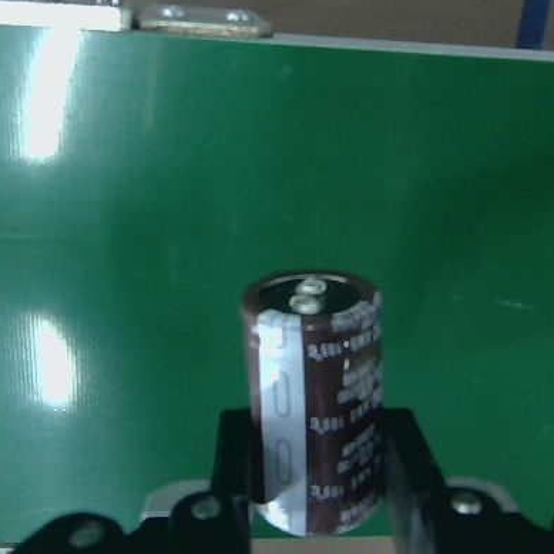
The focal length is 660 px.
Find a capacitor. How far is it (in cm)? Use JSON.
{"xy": [311, 322], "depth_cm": 12.8}
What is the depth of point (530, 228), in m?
0.182
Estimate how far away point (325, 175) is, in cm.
17.2
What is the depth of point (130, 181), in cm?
16.7
